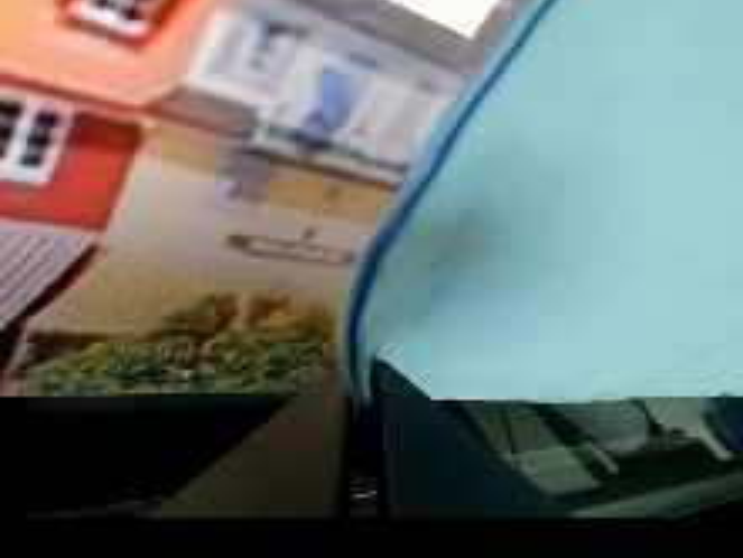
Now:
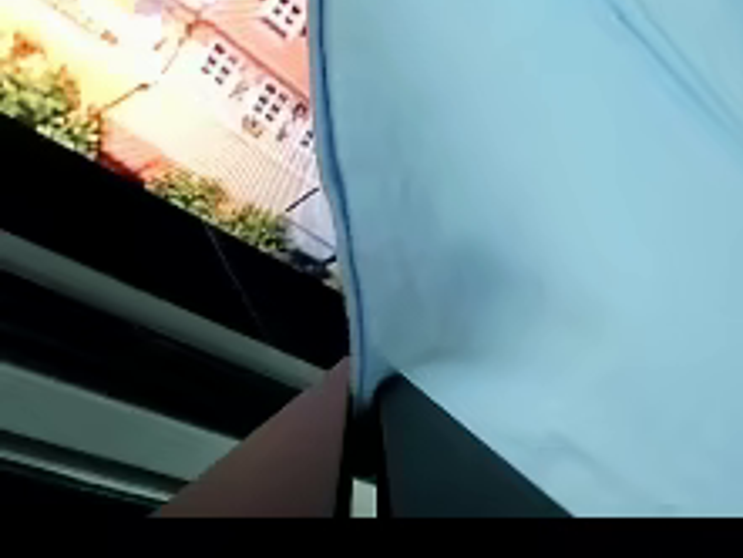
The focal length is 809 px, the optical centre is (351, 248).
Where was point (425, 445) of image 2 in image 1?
on the gripper
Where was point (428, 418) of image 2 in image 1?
on the gripper
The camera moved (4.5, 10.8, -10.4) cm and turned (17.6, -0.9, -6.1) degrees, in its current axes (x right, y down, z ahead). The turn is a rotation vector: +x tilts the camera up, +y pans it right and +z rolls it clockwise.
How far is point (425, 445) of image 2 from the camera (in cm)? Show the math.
In image 1: it moves with the camera, so can't triangulate
Depth by eye ≈ 12.8 cm
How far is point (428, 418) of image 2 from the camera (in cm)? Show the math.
In image 1: it moves with the camera, so can't triangulate
Depth by eye ≈ 13.8 cm
